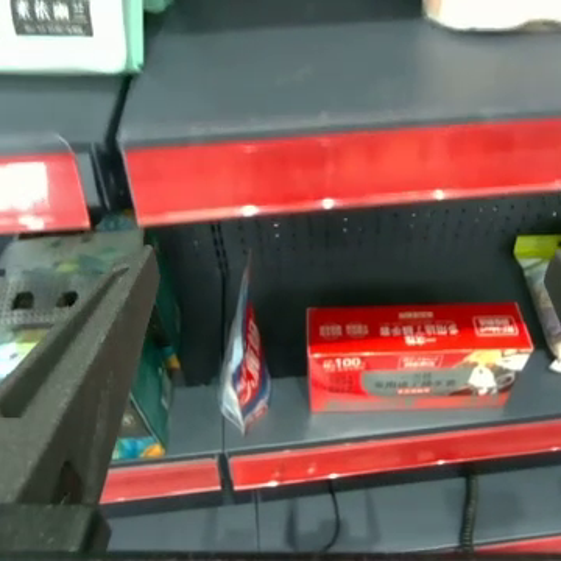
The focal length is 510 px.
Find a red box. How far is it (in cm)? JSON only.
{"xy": [421, 356], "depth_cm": 54.0}
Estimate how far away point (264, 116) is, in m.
0.28
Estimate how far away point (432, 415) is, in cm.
61.2
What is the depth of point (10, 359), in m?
0.45
